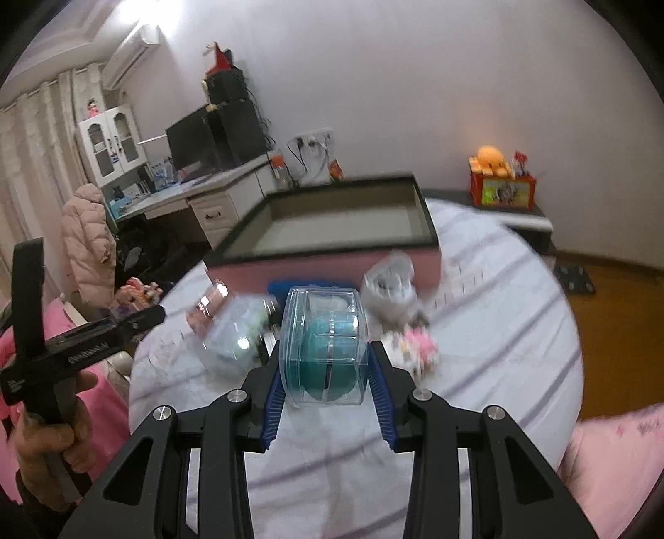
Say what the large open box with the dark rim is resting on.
The large open box is resting on the round white table.
Determine whether the spot seen at <207, 311> is positioned at a distance of less than 20 centimeters from the camera. Return JSON.
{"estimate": false}
Between the point at <189, 343> and the point at <338, 450>, which is at greater depth? Return JSON.
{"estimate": "point at <189, 343>"}
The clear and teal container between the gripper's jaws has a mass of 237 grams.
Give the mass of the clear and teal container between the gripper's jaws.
237 grams
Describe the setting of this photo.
It is an indoor room in a home, with a desk, a wall-mounted air conditioner and curtains.
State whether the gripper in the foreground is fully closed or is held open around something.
Held open around something
